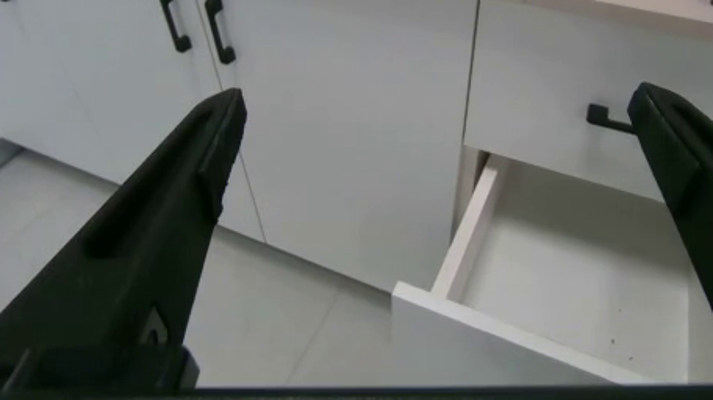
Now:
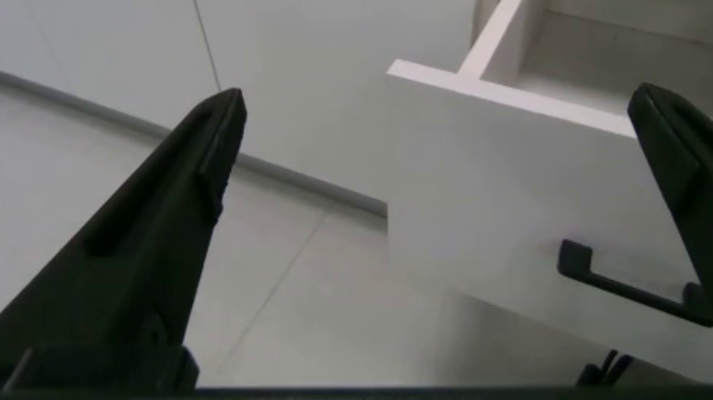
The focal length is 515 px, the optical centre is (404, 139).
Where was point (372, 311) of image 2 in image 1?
[376, 380]
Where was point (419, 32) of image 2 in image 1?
[414, 192]
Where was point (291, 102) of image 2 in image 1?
[312, 219]
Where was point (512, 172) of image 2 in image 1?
[471, 368]
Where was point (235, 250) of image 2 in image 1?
[264, 325]
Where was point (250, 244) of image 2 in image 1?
[276, 319]
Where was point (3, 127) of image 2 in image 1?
[60, 205]
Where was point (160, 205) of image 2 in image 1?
on the gripper
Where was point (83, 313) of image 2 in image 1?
on the gripper
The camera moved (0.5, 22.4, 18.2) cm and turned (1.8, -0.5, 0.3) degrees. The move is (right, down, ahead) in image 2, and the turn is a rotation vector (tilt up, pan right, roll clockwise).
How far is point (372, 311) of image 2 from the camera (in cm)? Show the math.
Same point in image 1: (376, 380)
Lens distortion: small
Corrected for the turn = (376, 380) rotated by (-1.8, 0.5, -0.3) degrees = (381, 400)
Shift in y = 400 − 311 = 89 px
Pixels from centre = 400 − 139 = 261 px
Depth = (focal length × move down − pixels from centre × move ahead) ÷ shift = (515 × 22.4 − 261 × 18.2) ÷ 89 = (11536 − 4750.2) ÷ 89 = 6785.8 ÷ 89 = 76.2 cm
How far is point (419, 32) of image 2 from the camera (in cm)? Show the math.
Same point in image 1: (414, 192)
Lens distortion: small
Corrected for the turn = (414, 192) rotated by (-1.8, 0.5, -0.3) degrees = (419, 208)
Shift in y = 208 − 32 = 176 px
Pixels from centre = 208 − 139 = 69 px
Depth = (focal length × move down − pixels from centre × move ahead) ÷ shift = (515 × 22.4 − 69 × 18.2) ÷ 176 = (11536 − 1255.8) ÷ 176 = 10280.2 ÷ 176 = 58.4 cm
